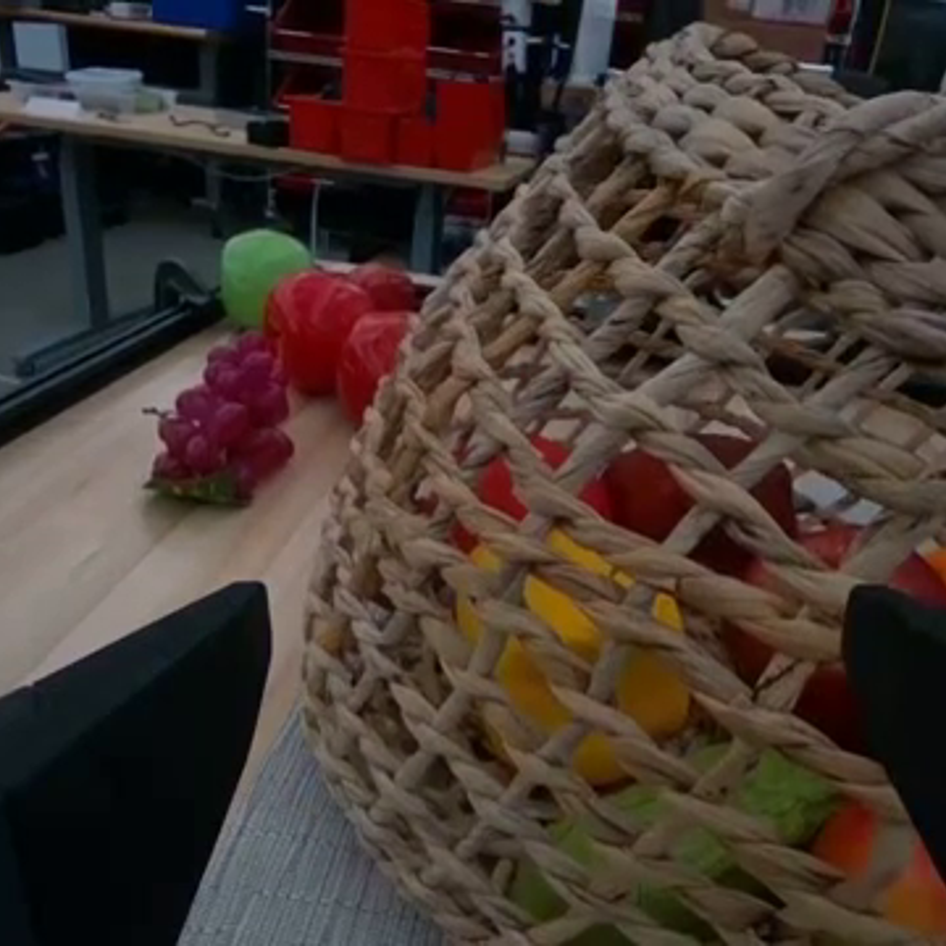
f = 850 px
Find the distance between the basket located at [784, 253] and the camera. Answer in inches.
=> Approximately 5.6 inches.
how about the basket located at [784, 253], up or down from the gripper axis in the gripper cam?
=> Looks like up.
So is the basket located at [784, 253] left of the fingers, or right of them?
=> Right, as far as I can tell.
